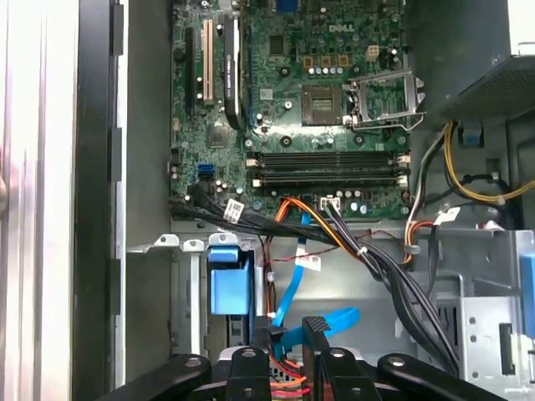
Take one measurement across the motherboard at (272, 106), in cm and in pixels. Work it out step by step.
True size ≈ 24.3 cm
Edge pixels: (172, 104), (414, 111)
Size in pixels = sqrt((414 - 172)^2 + (111 - 104)^2) = 242 px
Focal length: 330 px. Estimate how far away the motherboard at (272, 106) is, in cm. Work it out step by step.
Distance from the camera = focal length * true size / size in pixels = 330 * 24.3 / 242 = 33.1 cm
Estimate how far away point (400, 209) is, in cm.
33.4
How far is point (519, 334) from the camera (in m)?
0.185
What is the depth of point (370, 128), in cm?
33.1
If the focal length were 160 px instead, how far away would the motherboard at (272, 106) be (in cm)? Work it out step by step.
Distance from the camera = focal length * true size / size in pixels = 160 * 24.3 / 242 = 16.1 cm
